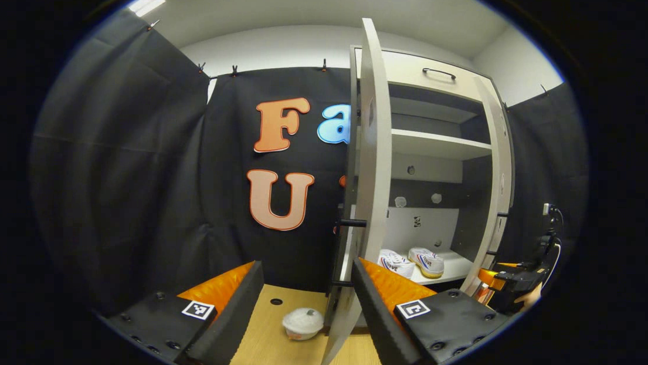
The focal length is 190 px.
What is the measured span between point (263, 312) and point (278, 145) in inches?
35.86

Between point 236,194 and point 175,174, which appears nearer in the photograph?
point 175,174

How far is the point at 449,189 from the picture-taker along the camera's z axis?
69.1cm

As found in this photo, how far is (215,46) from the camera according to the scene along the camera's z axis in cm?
101.1

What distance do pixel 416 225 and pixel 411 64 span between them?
68.2cm

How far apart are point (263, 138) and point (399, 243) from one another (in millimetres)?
868

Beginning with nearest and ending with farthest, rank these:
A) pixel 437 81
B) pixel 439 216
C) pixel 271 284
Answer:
pixel 437 81, pixel 439 216, pixel 271 284

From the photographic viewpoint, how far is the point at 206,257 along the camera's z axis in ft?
2.56

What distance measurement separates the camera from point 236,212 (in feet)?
2.99

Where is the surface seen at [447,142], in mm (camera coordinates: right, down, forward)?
(383, -132, 474)

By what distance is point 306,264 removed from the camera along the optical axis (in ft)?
2.89

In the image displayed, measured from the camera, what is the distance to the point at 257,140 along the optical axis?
0.92 meters

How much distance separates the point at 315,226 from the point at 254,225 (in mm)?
317

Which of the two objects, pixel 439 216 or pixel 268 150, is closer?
pixel 439 216

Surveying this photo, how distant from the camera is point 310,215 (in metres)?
0.88

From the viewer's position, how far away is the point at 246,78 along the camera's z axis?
965 mm

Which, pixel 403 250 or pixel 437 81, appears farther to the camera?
pixel 403 250

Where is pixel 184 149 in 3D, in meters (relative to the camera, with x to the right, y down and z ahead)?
(-0.720, -0.190, 0.764)

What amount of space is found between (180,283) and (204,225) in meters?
0.40

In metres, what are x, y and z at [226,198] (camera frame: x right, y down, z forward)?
(-0.526, 0.103, 0.919)

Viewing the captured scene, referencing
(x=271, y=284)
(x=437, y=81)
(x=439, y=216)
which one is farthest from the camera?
(x=271, y=284)

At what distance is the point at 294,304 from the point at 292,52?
1.73 meters

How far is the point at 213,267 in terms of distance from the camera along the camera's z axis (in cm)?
80.6
